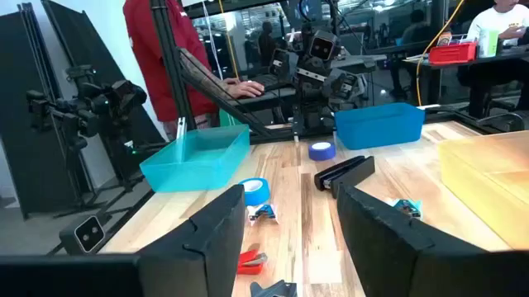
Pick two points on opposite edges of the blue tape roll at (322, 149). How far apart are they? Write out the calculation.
Actual size: about 6.2 cm
Opposite edges: (308, 151), (335, 151)
Size in the image = 335 - 308 = 27 px
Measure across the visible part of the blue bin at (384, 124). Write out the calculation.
Actual size: about 19.2 cm
Opposite edges: (337, 132), (424, 119)
Size in the image = sqrt((424 - 337)^2 + (132 - 119)^2) = 88 px
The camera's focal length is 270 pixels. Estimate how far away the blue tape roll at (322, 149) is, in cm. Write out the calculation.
Depth = focal length * actual size / size in the image = 270 * 6.2 / 27 = 62.0 cm
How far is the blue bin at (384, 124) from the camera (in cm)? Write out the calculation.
Depth = focal length * actual size / size in the image = 270 * 19.2 / 88 = 58.9 cm
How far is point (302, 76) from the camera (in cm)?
57.2
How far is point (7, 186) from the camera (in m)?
2.680
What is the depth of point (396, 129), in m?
0.601
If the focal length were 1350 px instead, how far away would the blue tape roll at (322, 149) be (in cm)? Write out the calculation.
Depth = focal length * actual size / size in the image = 1350 * 6.2 / 27 = 310.0 cm
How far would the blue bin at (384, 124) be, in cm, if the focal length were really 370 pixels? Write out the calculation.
Depth = focal length * actual size / size in the image = 370 * 19.2 / 88 = 80.7 cm
